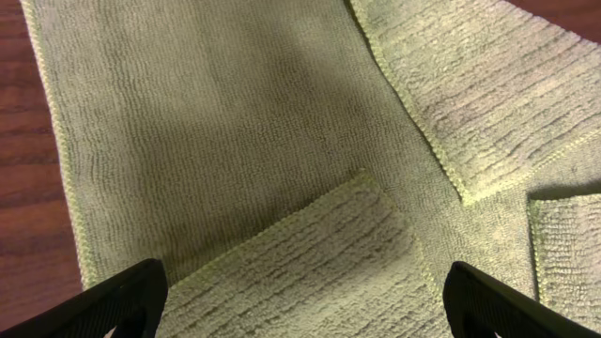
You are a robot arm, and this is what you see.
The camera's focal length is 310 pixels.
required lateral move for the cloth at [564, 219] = right
